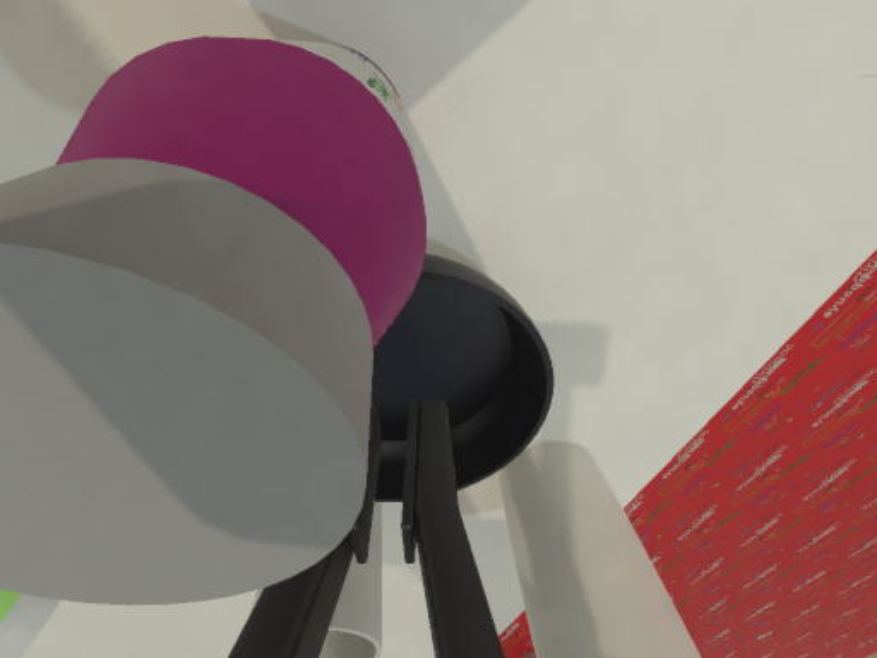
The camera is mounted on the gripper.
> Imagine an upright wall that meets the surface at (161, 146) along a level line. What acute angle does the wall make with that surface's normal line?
71 degrees
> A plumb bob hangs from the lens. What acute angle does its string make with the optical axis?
35 degrees
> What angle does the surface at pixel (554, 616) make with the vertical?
0 degrees
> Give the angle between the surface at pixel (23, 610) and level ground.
65 degrees
